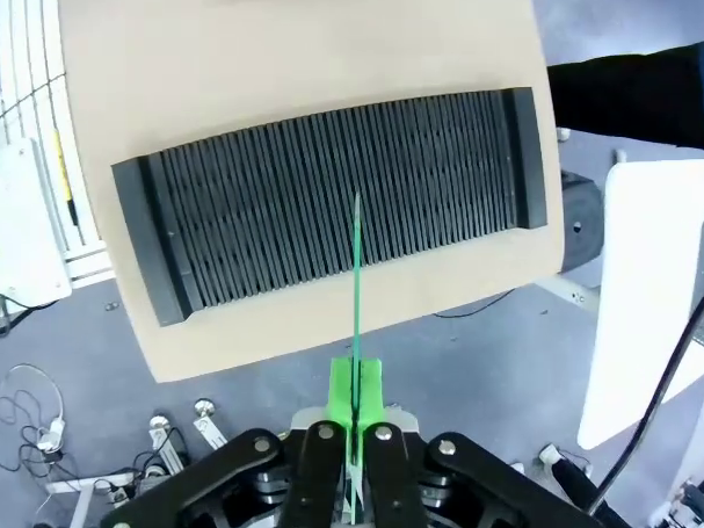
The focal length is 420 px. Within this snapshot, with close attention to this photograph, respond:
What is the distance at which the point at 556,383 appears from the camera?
6.241 feet

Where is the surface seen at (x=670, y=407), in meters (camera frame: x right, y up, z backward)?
(2.353, -1.043, -2.271)

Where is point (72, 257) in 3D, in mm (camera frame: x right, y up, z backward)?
(-417, 12, -521)

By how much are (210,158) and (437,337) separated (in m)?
1.39

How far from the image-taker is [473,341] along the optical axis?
1687 millimetres

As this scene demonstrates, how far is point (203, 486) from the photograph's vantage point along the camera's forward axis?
90 millimetres

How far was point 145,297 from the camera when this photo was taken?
1.434 ft

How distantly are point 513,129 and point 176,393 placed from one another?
4.673 feet

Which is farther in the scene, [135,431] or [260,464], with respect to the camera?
[135,431]

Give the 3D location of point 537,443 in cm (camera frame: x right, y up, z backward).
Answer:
(104.3, -100.2, -201.2)

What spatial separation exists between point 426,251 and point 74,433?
1641 mm

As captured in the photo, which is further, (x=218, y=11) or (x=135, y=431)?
(x=135, y=431)

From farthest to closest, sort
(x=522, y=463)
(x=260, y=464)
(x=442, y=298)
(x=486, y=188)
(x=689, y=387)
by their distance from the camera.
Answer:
(x=689, y=387) > (x=522, y=463) > (x=442, y=298) > (x=486, y=188) > (x=260, y=464)

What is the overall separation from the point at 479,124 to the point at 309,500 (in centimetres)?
46.8

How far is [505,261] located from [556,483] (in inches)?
86.58

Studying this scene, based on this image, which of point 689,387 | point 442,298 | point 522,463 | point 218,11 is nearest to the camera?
point 218,11

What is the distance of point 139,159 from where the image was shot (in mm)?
364

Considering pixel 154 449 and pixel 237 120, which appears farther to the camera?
pixel 154 449

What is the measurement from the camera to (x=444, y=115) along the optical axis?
0.45 m

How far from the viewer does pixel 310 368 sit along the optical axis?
151.0 centimetres

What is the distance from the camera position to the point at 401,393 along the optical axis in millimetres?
1660

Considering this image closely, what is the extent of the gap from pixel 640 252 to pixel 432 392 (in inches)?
48.30

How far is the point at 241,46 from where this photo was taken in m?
0.40
